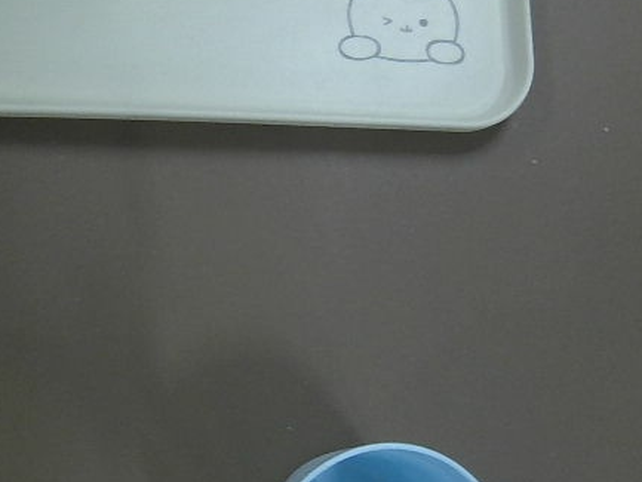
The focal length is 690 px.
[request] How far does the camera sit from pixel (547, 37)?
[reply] Approximately 0.343 metres
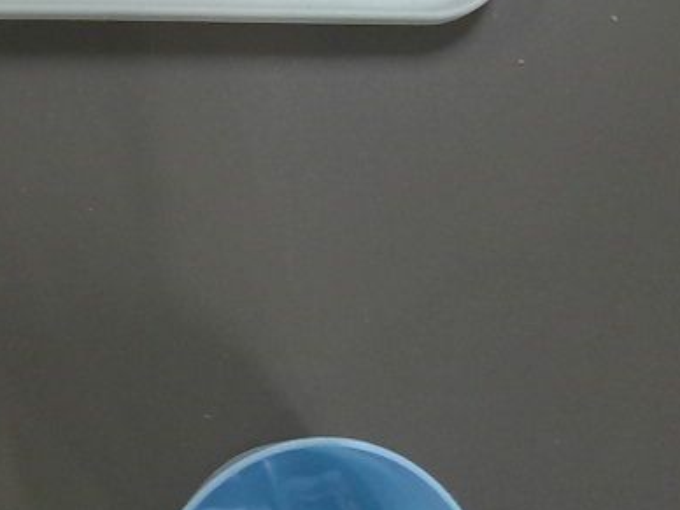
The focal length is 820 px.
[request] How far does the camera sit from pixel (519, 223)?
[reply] Approximately 0.288 metres
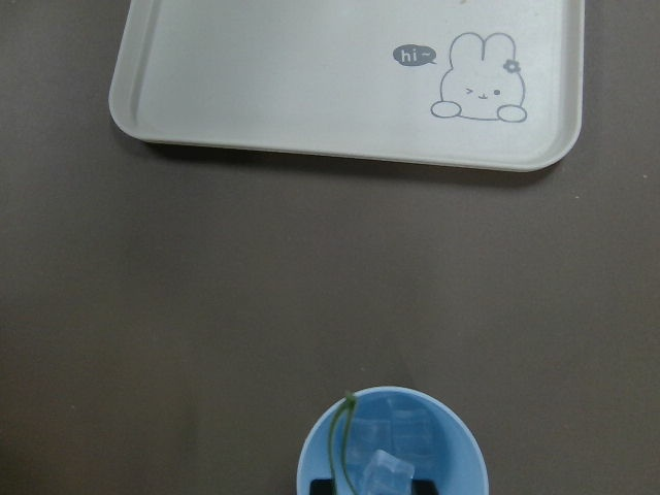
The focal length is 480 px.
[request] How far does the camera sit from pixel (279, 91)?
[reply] Approximately 0.326 metres
